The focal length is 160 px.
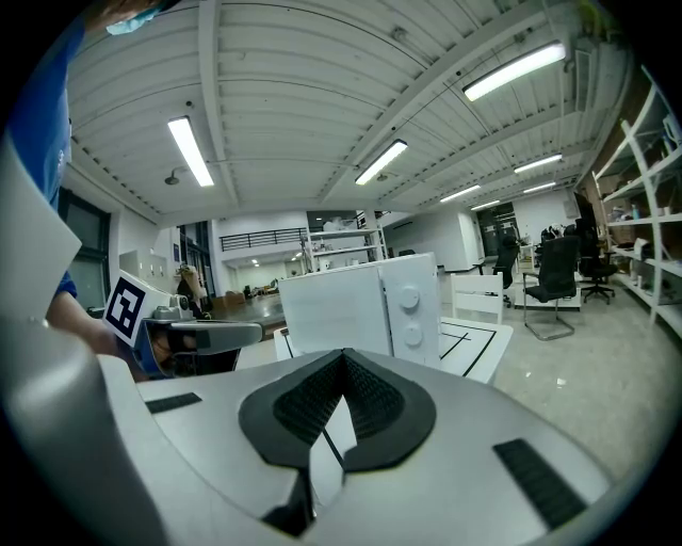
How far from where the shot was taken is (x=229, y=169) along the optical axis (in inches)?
77.62

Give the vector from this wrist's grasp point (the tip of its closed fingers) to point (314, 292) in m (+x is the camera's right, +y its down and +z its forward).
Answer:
(-0.067, -0.002, 0.294)

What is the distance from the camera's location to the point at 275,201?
3.399m

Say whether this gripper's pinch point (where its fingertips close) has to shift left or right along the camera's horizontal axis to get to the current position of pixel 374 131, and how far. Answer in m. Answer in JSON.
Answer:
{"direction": "right", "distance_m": 0.415}

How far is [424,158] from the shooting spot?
8.614ft

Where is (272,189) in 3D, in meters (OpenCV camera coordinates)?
(-1.484, -1.720, 2.952)

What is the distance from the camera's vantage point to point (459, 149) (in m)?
2.267

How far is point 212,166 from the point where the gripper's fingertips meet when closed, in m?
3.085

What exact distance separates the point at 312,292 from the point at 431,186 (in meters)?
4.660

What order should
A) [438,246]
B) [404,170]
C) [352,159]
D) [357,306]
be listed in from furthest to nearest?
[438,246] → [404,170] → [352,159] → [357,306]

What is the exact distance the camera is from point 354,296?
342 mm

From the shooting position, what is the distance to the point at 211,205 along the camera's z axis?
277.7 cm

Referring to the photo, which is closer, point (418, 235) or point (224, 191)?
point (224, 191)

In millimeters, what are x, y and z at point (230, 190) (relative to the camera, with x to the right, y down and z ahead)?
(-1986, -1440, 2303)

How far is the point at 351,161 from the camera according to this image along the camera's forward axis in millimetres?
2363

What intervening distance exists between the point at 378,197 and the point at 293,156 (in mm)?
2894

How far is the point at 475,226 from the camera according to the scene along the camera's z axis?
454.7 cm

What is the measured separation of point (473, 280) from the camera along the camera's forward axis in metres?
0.801

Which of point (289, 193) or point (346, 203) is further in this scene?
point (346, 203)

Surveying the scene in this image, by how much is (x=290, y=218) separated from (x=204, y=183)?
3.661 metres

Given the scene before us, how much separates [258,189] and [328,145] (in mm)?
1662

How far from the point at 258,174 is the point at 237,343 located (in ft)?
10.336

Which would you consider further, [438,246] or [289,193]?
[438,246]

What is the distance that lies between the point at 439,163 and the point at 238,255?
631.2cm

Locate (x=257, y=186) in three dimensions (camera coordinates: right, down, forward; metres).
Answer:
(-1.681, -1.676, 2.685)

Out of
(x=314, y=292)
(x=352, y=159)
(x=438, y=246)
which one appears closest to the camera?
(x=314, y=292)
